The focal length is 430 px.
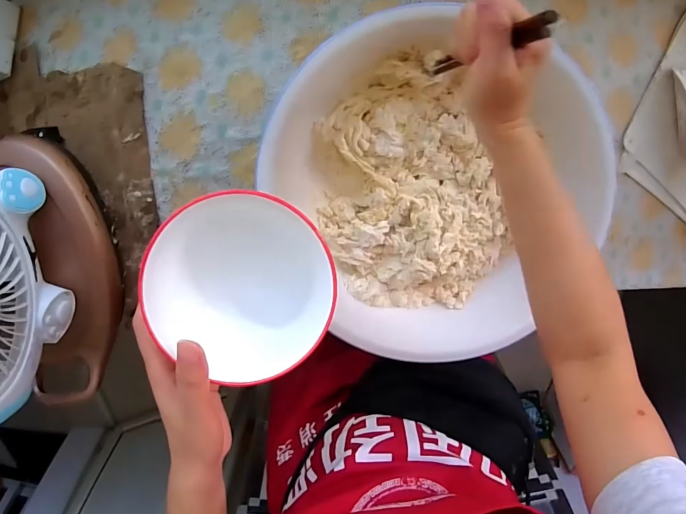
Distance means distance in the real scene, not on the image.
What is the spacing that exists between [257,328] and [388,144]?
235 millimetres

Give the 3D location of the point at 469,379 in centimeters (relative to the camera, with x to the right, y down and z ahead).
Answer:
(14.6, 14.0, 46.9)

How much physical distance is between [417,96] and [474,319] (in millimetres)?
252

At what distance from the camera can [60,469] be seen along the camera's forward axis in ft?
4.03

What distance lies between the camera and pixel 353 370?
0.58m

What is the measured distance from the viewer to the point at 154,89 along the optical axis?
0.44m

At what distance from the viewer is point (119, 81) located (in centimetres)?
43.0

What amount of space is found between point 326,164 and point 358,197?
50mm

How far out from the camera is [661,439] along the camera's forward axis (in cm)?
22.2

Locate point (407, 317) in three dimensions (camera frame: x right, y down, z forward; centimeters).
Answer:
(7.2, 6.7, 47.4)

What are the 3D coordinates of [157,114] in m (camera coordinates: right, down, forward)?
(-0.214, -0.168, 0.451)

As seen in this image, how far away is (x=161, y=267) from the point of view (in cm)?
28.1

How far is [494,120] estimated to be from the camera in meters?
0.28

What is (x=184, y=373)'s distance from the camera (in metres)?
0.24

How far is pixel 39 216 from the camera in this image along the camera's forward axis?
387mm
